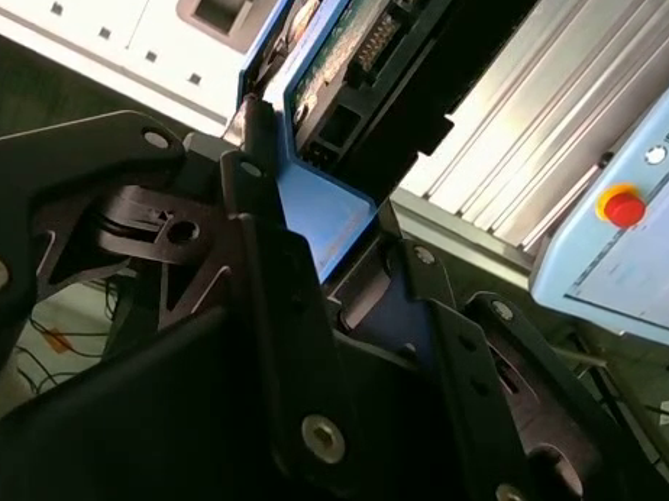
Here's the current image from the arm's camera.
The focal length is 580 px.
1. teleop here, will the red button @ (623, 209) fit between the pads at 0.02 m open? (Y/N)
N
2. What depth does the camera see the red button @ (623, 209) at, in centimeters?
47.5 cm
